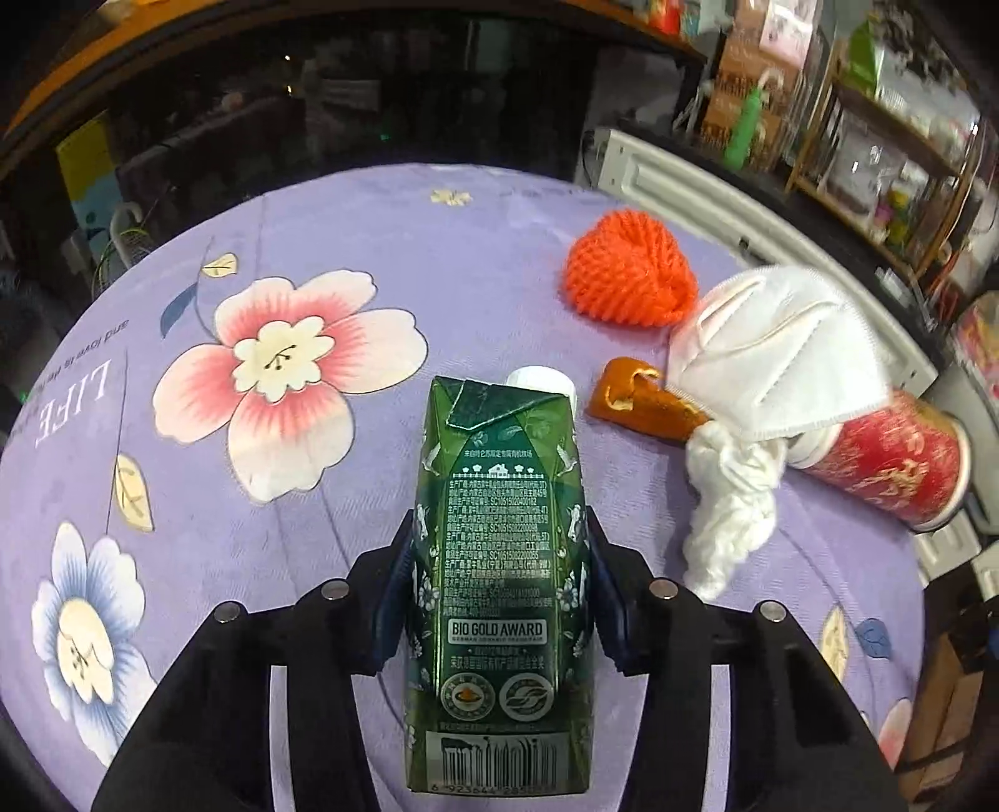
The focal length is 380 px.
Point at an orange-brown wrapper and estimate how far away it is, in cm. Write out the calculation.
Pixel: (644, 406)
Edges: (640, 434), (660, 376)
Apparent size = sqrt((660 - 640)^2 + (434 - 376)^2) = 61 px
Physical size ≈ 2.8 cm
Distance from the camera = focal length * physical size / apparent size = 380 * 2.8 / 61 = 17.4 cm
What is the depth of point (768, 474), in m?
0.118
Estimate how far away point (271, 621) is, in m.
0.067
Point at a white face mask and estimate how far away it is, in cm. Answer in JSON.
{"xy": [781, 356], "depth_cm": 12.9}
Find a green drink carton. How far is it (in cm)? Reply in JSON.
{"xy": [500, 563], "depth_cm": 8.6}
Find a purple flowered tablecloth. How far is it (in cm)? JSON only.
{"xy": [512, 250], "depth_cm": 25.4}
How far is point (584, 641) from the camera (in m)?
0.081
